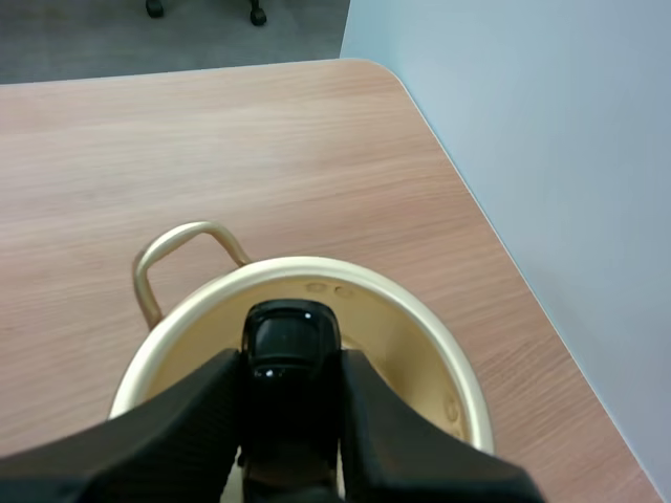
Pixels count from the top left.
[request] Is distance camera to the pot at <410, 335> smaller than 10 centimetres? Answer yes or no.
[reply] No
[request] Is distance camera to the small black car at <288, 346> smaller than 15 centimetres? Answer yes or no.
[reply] Yes
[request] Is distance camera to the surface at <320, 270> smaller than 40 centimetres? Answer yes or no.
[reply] Yes
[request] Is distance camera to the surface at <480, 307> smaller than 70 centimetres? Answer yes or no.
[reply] Yes
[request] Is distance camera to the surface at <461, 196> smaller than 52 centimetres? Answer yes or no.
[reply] Yes
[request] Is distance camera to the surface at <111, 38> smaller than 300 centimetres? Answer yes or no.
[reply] Yes
